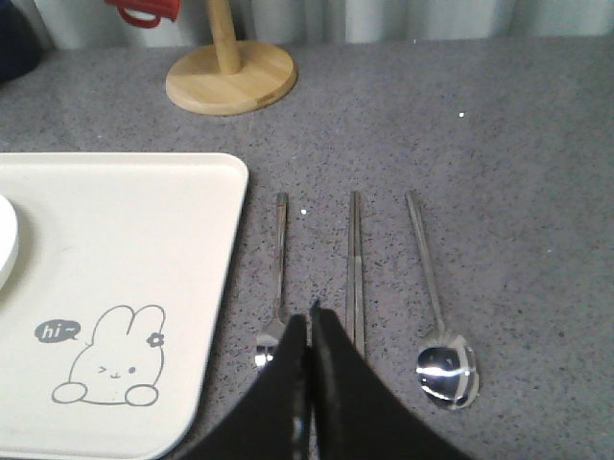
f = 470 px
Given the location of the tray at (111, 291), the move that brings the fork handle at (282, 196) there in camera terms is 12.3 centimeters left, 7.3 centimeters down and 5.6 centimeters back.
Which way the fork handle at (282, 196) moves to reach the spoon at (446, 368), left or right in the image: right.
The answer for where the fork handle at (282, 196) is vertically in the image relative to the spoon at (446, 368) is up.
